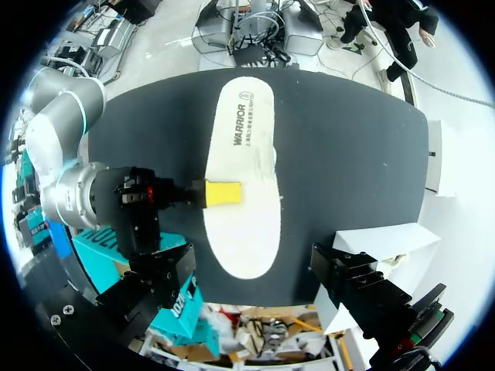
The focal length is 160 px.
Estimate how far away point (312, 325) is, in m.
1.329
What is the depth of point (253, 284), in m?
0.421
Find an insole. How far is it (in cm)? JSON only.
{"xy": [244, 178], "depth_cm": 17.3}
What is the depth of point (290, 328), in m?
1.357
